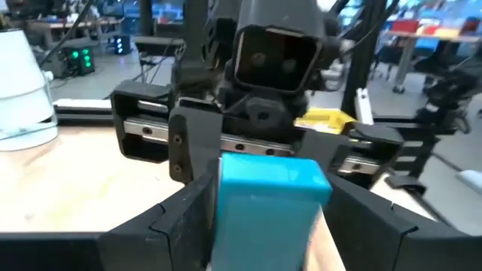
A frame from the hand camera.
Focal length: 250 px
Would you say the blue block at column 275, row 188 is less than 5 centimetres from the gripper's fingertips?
Yes.

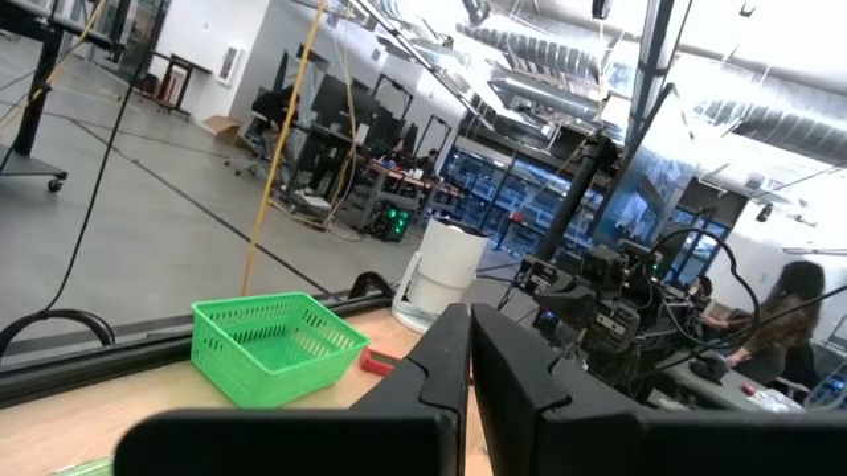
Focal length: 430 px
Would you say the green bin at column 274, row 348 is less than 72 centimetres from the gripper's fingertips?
Yes.

